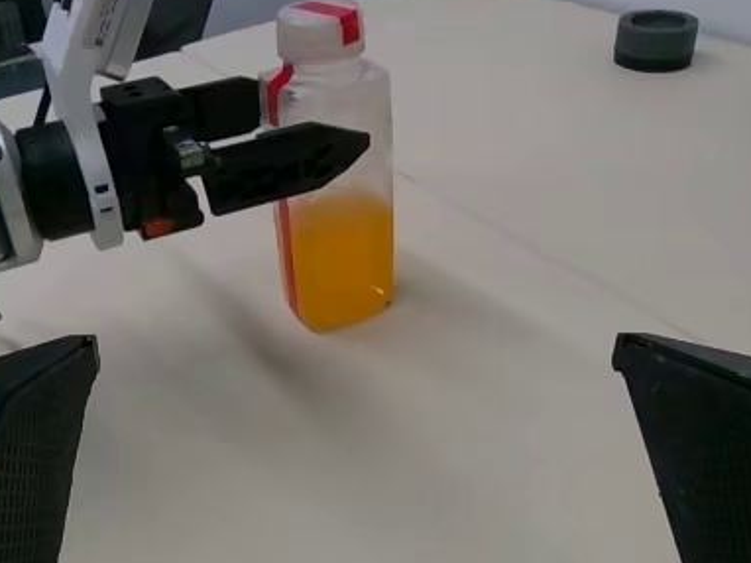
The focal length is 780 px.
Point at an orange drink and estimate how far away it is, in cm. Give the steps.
Pixel: (339, 256)
Endpoints: (320, 0), (339, 330)
Size in pixels = √((339 - 320)² + (330 - 0)²) = 331 px
Real size ≈ 16.2 cm
Distance from the camera = focal length × real size / size in pixels = 780 × 16.2 / 331 = 38.2 cm
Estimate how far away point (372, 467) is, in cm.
32.6
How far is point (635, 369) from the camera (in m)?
0.099
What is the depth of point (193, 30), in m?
0.994
